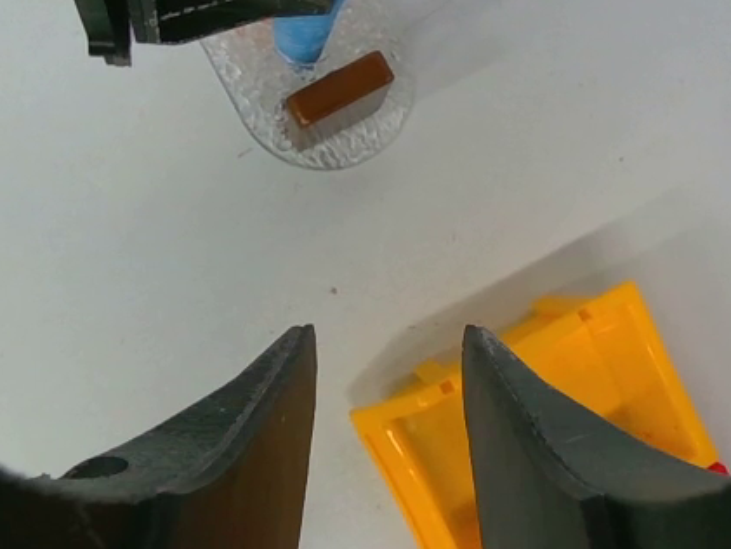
If I'm looking through this camera, how far away is the spot at pixel (266, 548) in cm?

9.0 cm

What is the distance between the spot at pixel (629, 374) and the spot at pixel (603, 256), measured point to point in cm?

8.4 cm

Is the spot at pixel (108, 37) more in the foreground than the spot at pixel (603, 256)? True or false?

True

please estimate depth for the spot at pixel (629, 374)
(Unit: cm)

42.1 cm

